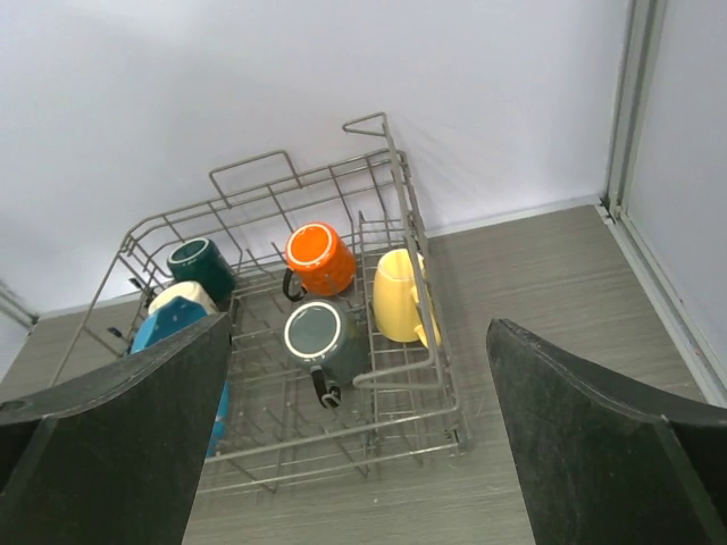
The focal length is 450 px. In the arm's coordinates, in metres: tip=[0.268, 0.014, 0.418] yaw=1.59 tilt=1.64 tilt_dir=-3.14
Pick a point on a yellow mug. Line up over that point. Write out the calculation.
Yellow mug: at (398, 298)
Going straight down, the gripper lands: below the picture
Gap right in the picture: about -0.041 m
Gap up in the picture: about 0.253 m
Picture right, in the arm's axes = (cos(yaw), sin(yaw)) = (cos(1.59), sin(1.59)) = (-0.019, 1.000)
Picture up, in the arm's axes = (-sin(yaw), cos(yaw)) = (-1.000, -0.019)
Move = gap right * picture right + gap up * picture up = -0.041 * (-0.019, 1.000) + 0.253 * (-1.000, -0.019) = (-0.252, -0.046) m
Goal = tip + move = (0.268, 0.014) + (-0.252, -0.046) = (0.016, -0.032) m
Length of the move = sqrt((-0.252)^2 + (-0.046)^2) = 0.256 m
Lined up already (within 0.02 m)? 0.256 >= 0.02, so no
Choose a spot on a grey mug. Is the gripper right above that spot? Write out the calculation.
Grey mug: at (315, 335)
Going straight down, the gripper lands: below the picture
Gap right in the picture: about -0.140 m
Gap up in the picture: about 0.216 m
Picture right, in the arm's axes = (cos(yaw), sin(yaw)) = (cos(1.59), sin(1.59)) = (-0.019, 1.000)
Picture up, in the arm's axes = (-sin(yaw), cos(yaw)) = (-1.000, -0.019)
Move = gap right * picture right + gap up * picture up = -0.140 * (-0.019, 1.000) + 0.216 * (-1.000, -0.019) = (-0.213, -0.144) m
Goal = tip + move = (0.268, 0.014) + (-0.213, -0.144) = (0.055, -0.130) m
Length of the move = sqrt((-0.213)^2 + (-0.144)^2) = 0.257 m
Lined up (within 0.02 m)? 0.257 >= 0.02, so no
